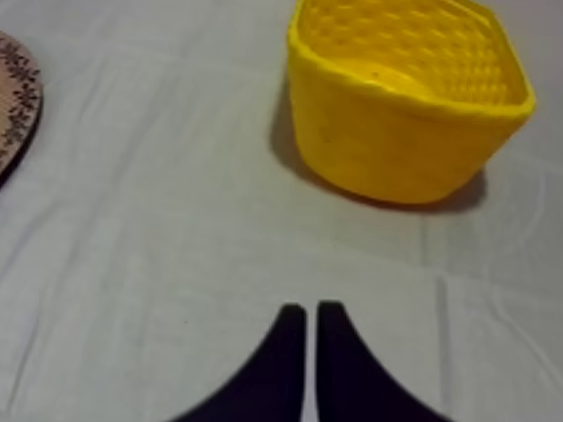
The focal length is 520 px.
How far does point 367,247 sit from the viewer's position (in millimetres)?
344

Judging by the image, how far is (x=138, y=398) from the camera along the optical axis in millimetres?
248

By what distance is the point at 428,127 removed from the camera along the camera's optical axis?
30.5cm

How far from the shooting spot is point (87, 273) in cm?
29.2

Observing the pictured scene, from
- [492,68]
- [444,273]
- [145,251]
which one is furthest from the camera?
[492,68]

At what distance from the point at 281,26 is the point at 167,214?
0.29m

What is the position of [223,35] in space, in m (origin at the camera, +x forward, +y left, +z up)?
(0.492, 0.059, 0.173)

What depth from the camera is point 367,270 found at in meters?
0.33

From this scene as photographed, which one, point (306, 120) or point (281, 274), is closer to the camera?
point (281, 274)

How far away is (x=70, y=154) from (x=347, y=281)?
21.3 cm

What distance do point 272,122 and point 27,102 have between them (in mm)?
197

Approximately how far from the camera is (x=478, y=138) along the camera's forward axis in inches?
12.33

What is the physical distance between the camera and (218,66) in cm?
45.3

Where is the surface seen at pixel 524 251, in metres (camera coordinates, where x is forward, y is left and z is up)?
(0.370, -0.187, -0.031)

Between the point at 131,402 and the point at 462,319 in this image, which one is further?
the point at 462,319

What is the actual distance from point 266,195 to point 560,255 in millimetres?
239

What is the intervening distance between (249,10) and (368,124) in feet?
0.96

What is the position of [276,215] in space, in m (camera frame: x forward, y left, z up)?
(0.348, 0.003, -0.003)

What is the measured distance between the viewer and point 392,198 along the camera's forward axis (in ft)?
1.20

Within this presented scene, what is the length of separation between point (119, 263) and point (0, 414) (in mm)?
115

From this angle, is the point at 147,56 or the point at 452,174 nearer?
the point at 452,174

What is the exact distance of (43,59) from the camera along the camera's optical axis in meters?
0.42

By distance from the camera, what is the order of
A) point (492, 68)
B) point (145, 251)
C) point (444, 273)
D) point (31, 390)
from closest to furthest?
point (31, 390) < point (145, 251) < point (444, 273) < point (492, 68)
